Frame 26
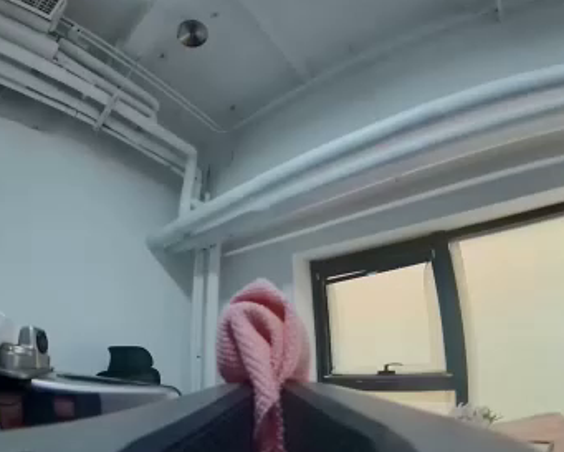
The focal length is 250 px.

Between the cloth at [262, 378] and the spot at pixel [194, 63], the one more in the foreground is the cloth at [262, 378].
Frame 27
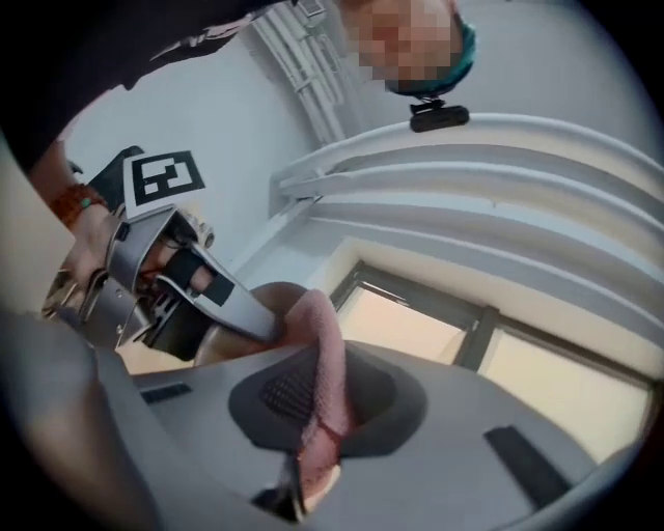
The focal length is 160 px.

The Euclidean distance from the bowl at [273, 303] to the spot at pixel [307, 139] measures 7.1 feet.
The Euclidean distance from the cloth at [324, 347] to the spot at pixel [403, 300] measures 3.0 feet.
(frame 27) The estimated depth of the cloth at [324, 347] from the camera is 0.3 feet.
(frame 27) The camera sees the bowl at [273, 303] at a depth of 0.4 feet.
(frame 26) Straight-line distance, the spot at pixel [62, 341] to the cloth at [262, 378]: 6.1 feet.
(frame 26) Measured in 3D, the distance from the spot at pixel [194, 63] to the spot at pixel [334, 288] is 7.0 feet.
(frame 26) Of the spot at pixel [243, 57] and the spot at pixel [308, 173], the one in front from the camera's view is the spot at pixel [308, 173].
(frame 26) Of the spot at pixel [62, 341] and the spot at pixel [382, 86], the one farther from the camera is the spot at pixel [382, 86].
